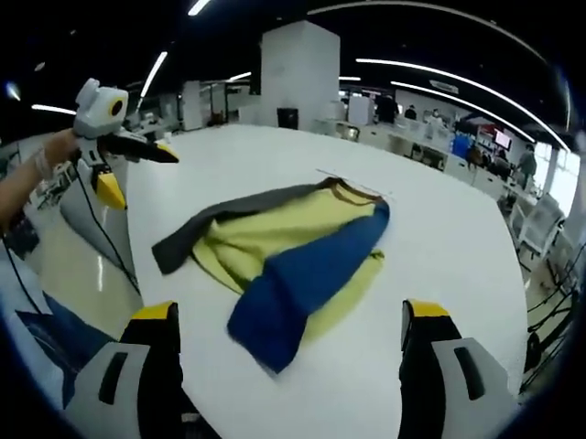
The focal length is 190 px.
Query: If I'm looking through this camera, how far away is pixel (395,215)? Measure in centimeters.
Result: 40.3 centimeters
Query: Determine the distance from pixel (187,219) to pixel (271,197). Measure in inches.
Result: 7.5 inches
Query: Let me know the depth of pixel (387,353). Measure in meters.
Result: 0.160 meters
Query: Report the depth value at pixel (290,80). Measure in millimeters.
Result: 2573 millimeters
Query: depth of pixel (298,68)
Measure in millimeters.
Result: 2409 millimeters
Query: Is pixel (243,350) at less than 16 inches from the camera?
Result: Yes
